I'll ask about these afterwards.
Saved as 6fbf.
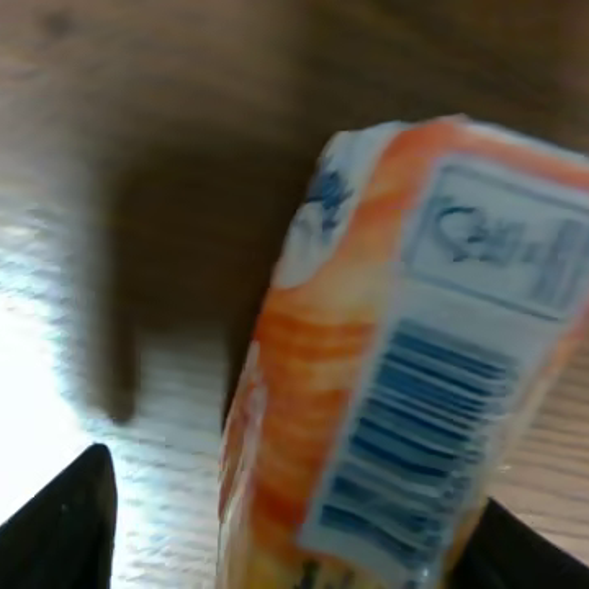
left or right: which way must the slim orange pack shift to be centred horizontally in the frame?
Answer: left
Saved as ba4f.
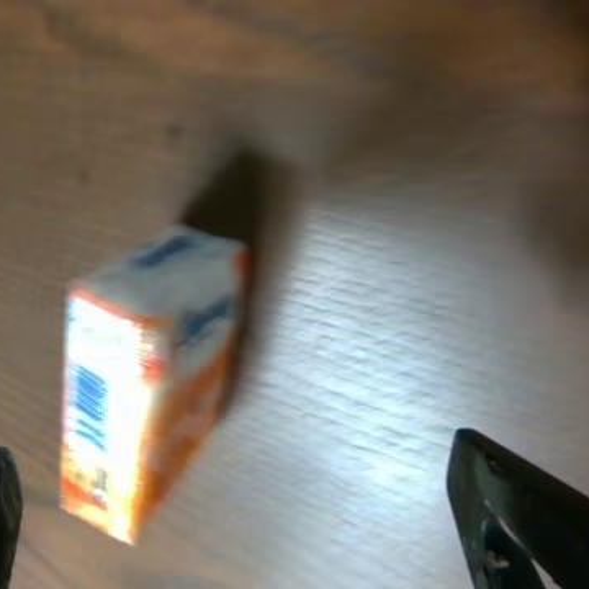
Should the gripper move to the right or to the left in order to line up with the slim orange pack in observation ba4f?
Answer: left
